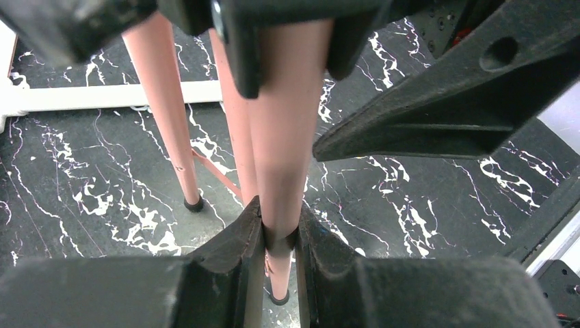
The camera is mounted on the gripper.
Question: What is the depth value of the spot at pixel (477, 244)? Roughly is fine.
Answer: Approximately 346 millimetres

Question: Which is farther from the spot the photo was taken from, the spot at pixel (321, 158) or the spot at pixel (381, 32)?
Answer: The spot at pixel (381, 32)

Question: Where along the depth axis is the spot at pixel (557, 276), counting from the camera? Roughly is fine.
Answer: Approximately 336 millimetres

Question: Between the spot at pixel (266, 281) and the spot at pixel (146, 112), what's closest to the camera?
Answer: The spot at pixel (266, 281)

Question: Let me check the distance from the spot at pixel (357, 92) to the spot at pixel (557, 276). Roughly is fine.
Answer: Approximately 319 millimetres

